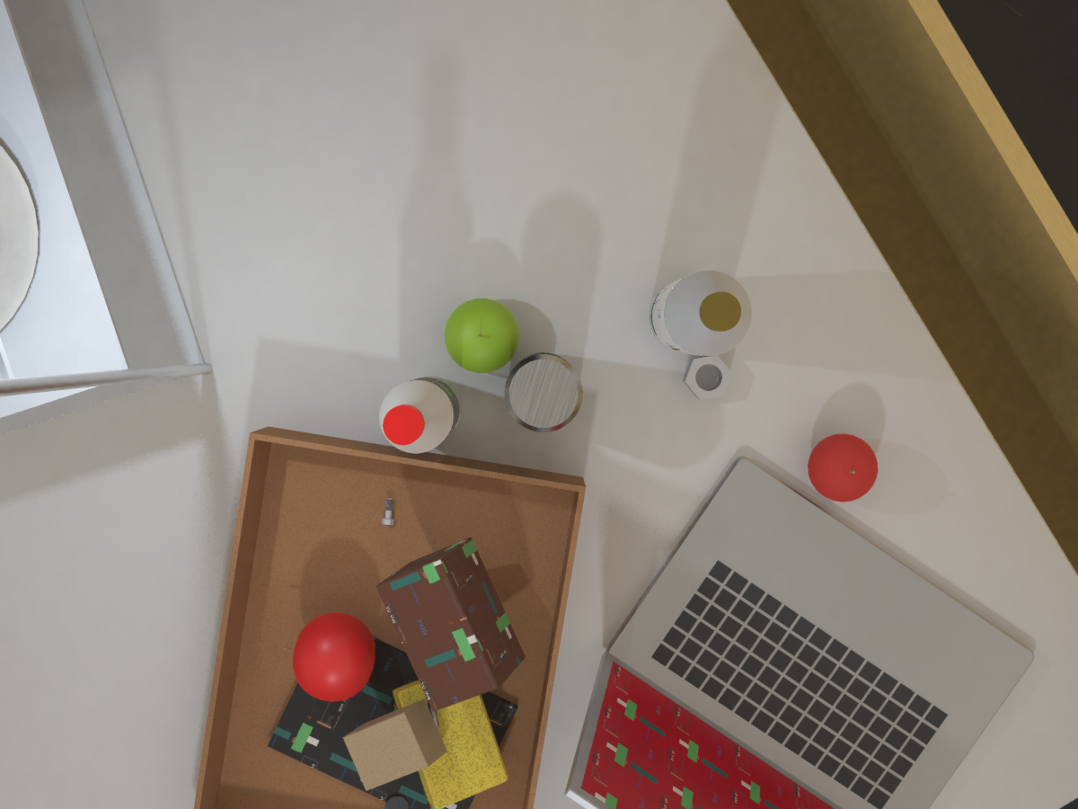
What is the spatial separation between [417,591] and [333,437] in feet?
0.637

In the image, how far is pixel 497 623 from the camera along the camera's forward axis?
1065 mm

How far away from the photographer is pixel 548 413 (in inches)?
40.20

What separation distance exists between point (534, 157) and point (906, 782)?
0.685 meters

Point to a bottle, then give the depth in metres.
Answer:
(419,413), 0.918 metres

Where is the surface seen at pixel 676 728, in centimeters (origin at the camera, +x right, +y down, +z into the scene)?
(12.5, 29.4, 110.3)

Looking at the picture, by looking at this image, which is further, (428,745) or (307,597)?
(307,597)

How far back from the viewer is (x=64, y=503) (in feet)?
3.768

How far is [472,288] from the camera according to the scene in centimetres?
113.7

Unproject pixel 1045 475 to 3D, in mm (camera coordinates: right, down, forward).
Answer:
(568, 79, 1364)

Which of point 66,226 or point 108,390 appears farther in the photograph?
point 108,390

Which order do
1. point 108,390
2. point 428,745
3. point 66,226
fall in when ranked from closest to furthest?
point 66,226 → point 428,745 → point 108,390

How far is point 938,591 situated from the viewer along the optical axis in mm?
1140

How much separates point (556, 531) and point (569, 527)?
13mm

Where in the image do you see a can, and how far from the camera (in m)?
(543,392), 1.020 m

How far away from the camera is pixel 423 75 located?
44.34 inches

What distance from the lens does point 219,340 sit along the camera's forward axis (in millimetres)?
1140

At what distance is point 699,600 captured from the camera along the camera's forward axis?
44.88 inches

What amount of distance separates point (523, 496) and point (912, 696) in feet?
1.351
